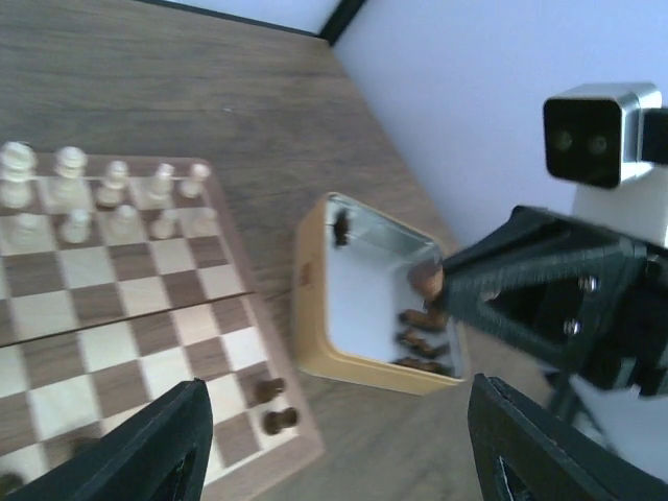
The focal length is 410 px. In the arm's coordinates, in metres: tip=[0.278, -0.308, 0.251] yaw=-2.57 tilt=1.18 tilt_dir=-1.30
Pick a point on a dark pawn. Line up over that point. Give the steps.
Dark pawn: pixel (275, 422)
Going straight down, the gripper lands: below the image
Gap right in the image ≈ 0.085 m
Gap up in the image ≈ 0.052 m
Image right, in the arm's axes = (cos(yaw), sin(yaw)) = (cos(-2.57), sin(-2.57)) = (-0.841, -0.541)
Image up, in the arm's axes = (-sin(yaw), cos(yaw)) = (0.541, -0.841)
Move = gap right * image right + gap up * image up = 0.085 * (-0.841, -0.541) + 0.052 * (0.541, -0.841) = (-0.043, -0.090) m
New position = tip + move = (0.278, -0.308) + (-0.043, -0.090) = (0.235, -0.398) m
Distance to move = sqrt((-0.043)^2 + (-0.090)^2) = 0.100 m
Lined up before the move (within 0.02 m)? 0.100 >= 0.02, so no
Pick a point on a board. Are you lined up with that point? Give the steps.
Board: pixel (75, 380)
Going straight down, the gripper lands: below the image
Gap right in the image ≈ -0.048 m
Gap up in the image ≈ 0.059 m
Image right, in the arm's axes = (cos(yaw), sin(yaw)) = (cos(-2.57), sin(-2.57)) = (-0.841, -0.541)
Image up, in the arm's axes = (-sin(yaw), cos(yaw)) = (0.541, -0.841)
Move = gap right * image right + gap up * image up = -0.048 * (-0.841, -0.541) + 0.059 * (0.541, -0.841) = (0.072, -0.024) m
New position = tip + move = (0.278, -0.308) + (0.072, -0.024) = (0.350, -0.332) m
Distance to move = sqrt(0.072^2 + (-0.024)^2) = 0.076 m
Lined up (within 0.02 m)? 0.076 >= 0.02, so no
